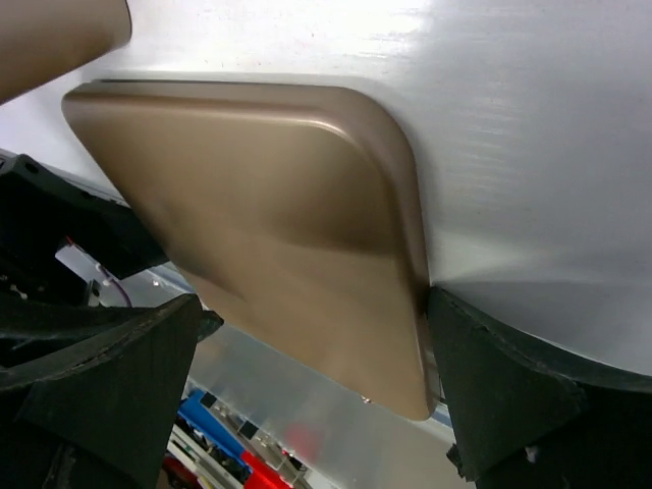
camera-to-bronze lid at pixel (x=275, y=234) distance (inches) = 6.0
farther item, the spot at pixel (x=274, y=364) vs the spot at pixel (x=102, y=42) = spot at pixel (x=274, y=364)
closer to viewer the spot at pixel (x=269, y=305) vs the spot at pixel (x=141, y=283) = spot at pixel (x=269, y=305)
